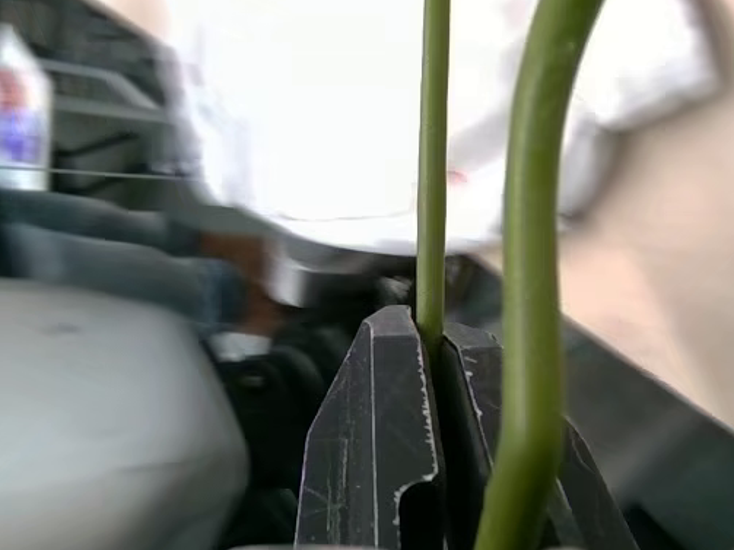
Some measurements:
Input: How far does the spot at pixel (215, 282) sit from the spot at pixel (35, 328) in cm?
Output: 70.3
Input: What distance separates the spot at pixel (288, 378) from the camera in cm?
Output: 33.1
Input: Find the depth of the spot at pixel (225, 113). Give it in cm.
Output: 30.1
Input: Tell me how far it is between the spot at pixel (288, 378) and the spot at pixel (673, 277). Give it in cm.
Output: 23.4
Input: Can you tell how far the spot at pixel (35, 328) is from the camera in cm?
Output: 25.3
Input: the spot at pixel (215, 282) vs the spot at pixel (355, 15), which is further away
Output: spot at pixel (215, 282)
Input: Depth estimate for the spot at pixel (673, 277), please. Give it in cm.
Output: 13.7
